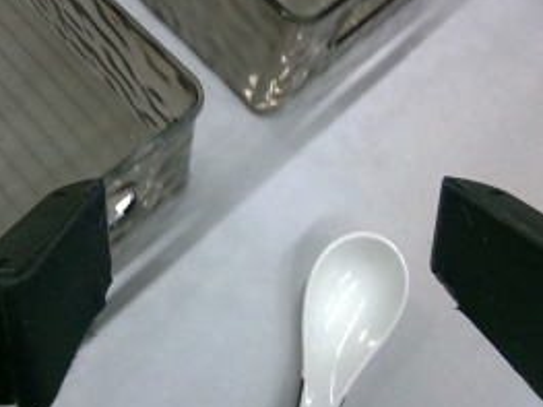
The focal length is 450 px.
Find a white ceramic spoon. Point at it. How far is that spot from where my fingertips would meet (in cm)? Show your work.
Where the fingertips would meet: pixel (275, 201), depth: about 11.4 cm
White ceramic spoon: pixel (347, 312), depth: about 20.1 cm
Forward = object depth - fingertip depth = 20.1 - 11.4 = 8.7 cm
Right of the fingertips: about 4.0 cm
Down from the fingertips: about 5.6 cm
Straight-line distance = sqrt(forward^2 + right^2 + down^2) = sqrt(8.7^2 + 4.0^2 + 5.6^2) = 11.1 cm
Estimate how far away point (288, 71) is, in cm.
19.1
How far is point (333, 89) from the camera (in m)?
0.244
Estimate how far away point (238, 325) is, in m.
0.196
